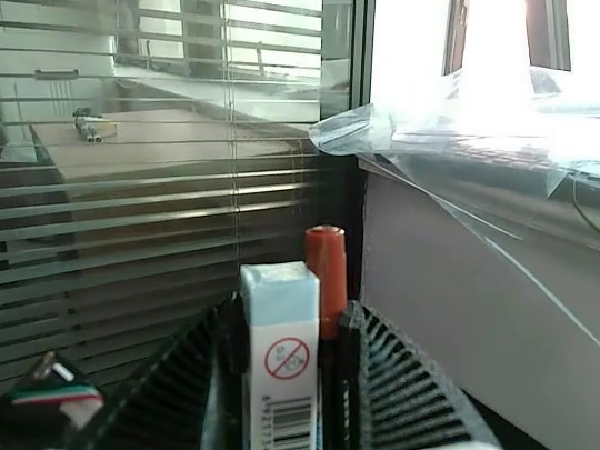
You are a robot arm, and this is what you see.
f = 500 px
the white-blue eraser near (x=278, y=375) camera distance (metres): 0.116
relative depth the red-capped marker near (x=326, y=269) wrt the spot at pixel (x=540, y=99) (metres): -0.446
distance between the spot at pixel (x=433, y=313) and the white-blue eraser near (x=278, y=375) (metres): 0.514
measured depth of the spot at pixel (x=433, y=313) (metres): 0.599
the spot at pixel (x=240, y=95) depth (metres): 0.573
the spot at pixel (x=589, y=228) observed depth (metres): 0.400
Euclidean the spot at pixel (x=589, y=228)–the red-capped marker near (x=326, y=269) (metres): 0.358
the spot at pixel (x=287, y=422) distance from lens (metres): 0.119
